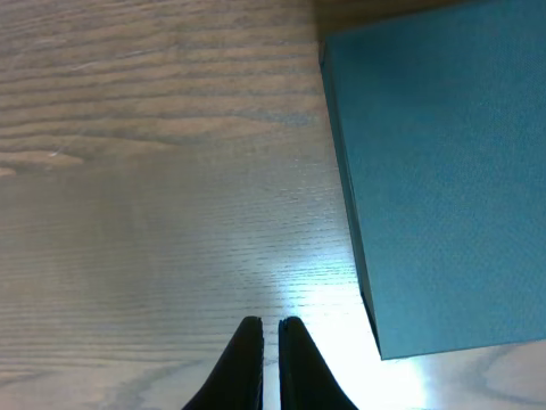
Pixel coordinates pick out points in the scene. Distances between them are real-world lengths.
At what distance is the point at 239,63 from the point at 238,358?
235mm

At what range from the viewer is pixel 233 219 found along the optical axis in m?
0.29

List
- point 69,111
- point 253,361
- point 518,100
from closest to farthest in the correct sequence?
1. point 253,361
2. point 518,100
3. point 69,111

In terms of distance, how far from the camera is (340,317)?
0.975 ft

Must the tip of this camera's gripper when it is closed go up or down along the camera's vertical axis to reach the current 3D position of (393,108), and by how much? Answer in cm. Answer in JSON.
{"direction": "up", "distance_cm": 8.1}

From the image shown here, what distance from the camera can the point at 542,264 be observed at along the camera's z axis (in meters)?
0.19

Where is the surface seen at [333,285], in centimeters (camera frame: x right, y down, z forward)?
(4.8, 6.3, 29.2)

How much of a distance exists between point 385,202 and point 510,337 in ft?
0.34

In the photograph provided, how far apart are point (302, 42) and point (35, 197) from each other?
0.24 meters

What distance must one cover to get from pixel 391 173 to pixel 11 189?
296 millimetres

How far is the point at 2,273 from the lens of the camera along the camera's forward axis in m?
0.32

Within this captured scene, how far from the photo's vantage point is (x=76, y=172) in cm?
29.2

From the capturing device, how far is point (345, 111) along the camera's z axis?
18.5 cm

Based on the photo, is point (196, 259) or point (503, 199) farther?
point (196, 259)

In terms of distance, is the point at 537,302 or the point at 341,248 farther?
the point at 341,248

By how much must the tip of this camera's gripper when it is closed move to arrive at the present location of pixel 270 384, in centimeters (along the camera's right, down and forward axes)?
(-0.2, 11.7, 21.4)

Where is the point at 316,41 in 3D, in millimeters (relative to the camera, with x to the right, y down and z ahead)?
(31, -114, 256)

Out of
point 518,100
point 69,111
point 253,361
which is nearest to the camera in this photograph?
point 253,361

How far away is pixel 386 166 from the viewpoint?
189mm

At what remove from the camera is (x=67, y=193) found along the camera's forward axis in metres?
0.30

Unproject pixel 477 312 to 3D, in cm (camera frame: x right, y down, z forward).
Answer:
(11.1, 5.8, 19.9)

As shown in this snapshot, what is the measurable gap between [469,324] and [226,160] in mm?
190

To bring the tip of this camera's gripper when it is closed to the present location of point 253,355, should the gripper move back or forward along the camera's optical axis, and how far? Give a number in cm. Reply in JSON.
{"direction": "back", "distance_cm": 2.4}

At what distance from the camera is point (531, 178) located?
0.18 m

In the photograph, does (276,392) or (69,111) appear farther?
(276,392)

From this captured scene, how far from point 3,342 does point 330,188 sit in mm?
322

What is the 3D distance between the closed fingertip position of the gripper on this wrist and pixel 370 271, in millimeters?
118
